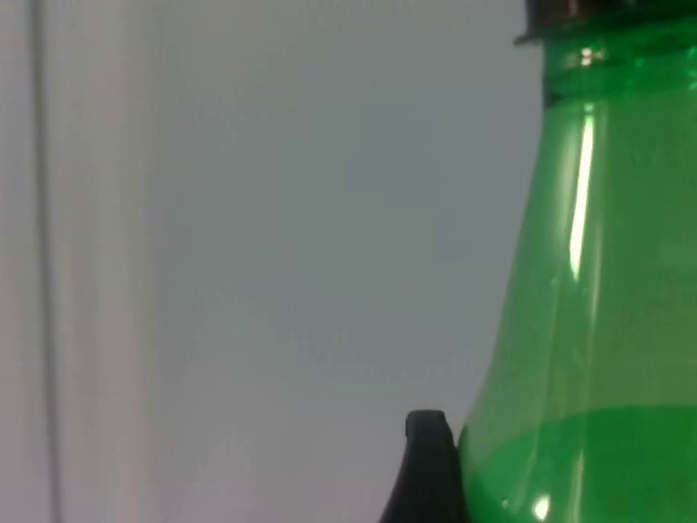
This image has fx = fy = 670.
Which one is farther, camera-wise: the surface at (97, 27) or the surface at (447, 493)? -> the surface at (97, 27)
Identify the one closer to the camera: the surface at (462, 498) or the surface at (130, 20). -> the surface at (462, 498)
Distance between the surface at (447, 493) and the surface at (462, 498) please -> roughly 0.2 centimetres
Please determine how far apart the surface at (15, 60) and the surface at (454, 479) are. -> roughly 34.5 centimetres
The surface at (3, 227) vs the surface at (454, 479), which is nearer the lens? -> the surface at (454, 479)
What's the distance from my viewpoint to the surface at (15, 60)? -> roughly 34.5 centimetres
What is the distance between the surface at (3, 227) and the surface at (130, 20), measured point to point? -> roughly 14.2 centimetres
